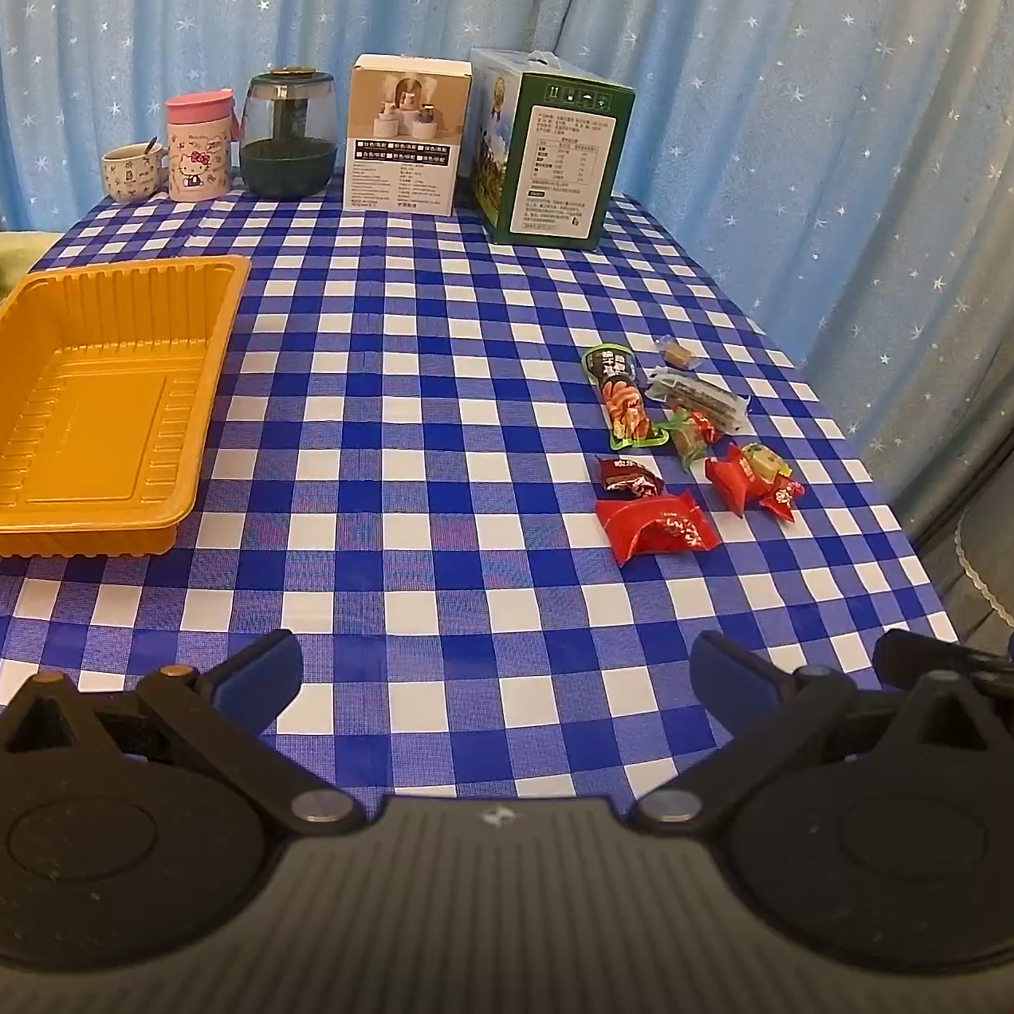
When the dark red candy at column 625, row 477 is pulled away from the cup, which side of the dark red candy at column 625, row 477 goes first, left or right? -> right
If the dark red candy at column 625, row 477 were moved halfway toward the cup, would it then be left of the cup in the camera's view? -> no
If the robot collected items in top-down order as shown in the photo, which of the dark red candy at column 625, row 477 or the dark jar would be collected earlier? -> the dark jar
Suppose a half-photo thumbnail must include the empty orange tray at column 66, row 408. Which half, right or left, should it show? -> left
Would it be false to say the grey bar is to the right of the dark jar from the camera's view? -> no
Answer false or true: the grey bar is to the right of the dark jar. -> true
